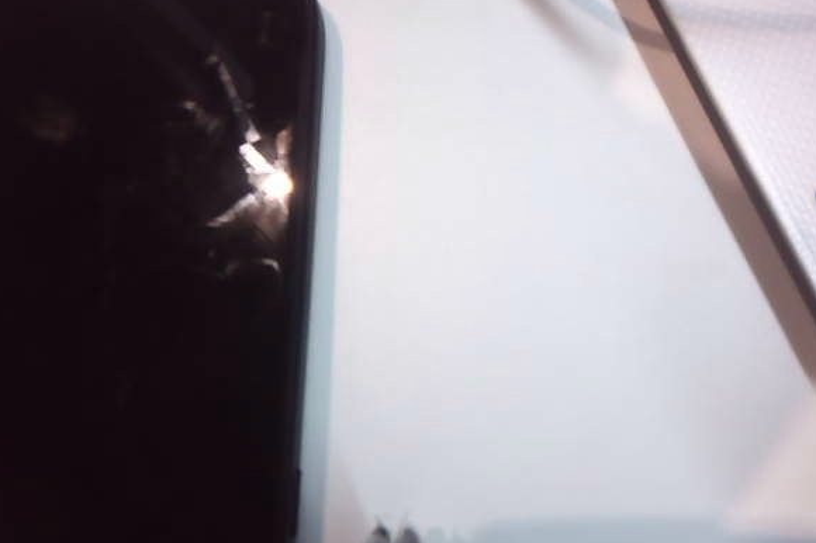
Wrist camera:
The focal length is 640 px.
The forward offset of the black phone near column 155, row 75 from the gripper's fingertips along the gripper's axis is 6.2 centimeters.
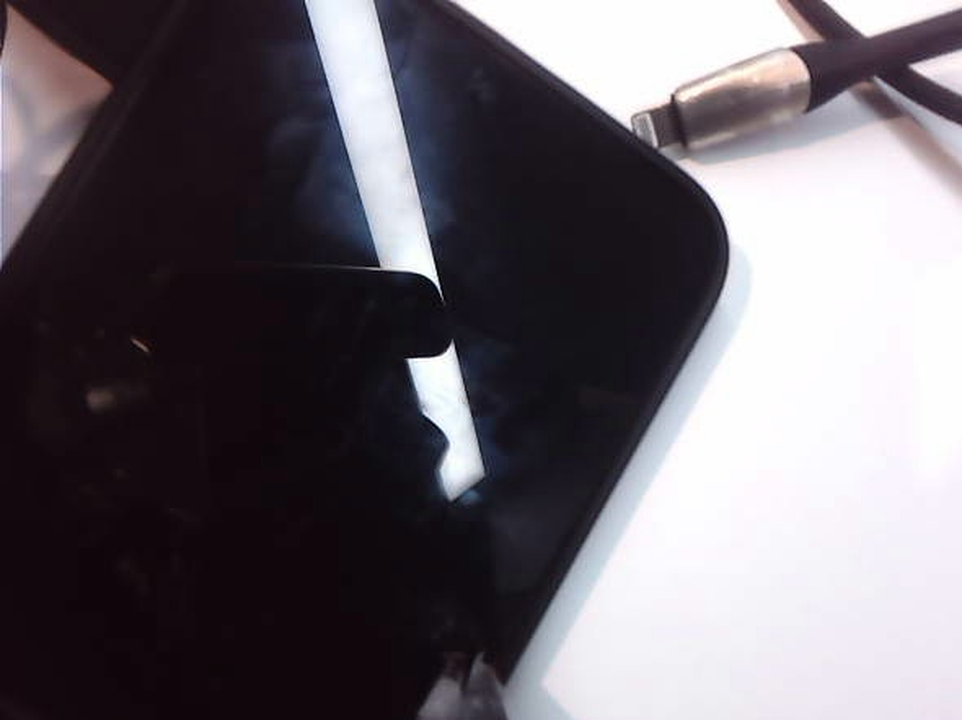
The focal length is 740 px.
The forward offset of the black phone near column 323, row 427 from the gripper's fingertips along the gripper's axis is 2.7 centimeters.
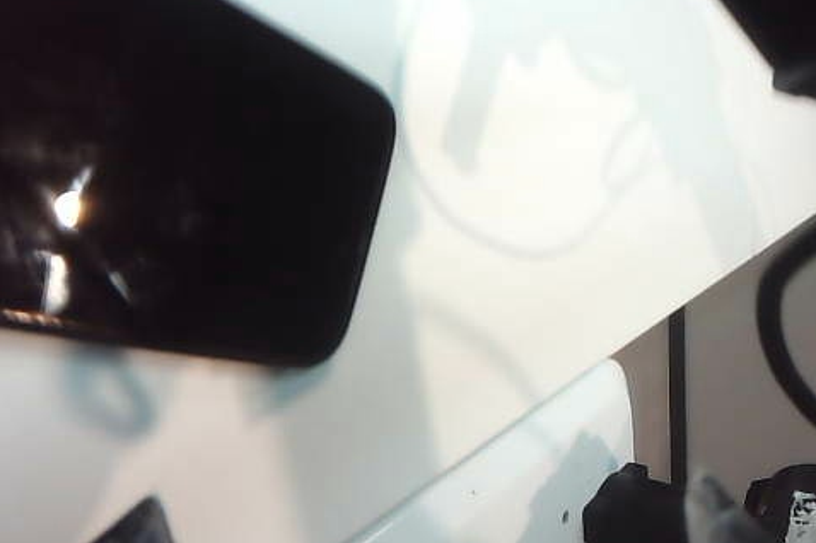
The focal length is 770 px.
The forward offset of the black phone near column 164, row 169 from the gripper's fingertips along the gripper's axis is 8.2 centimeters.
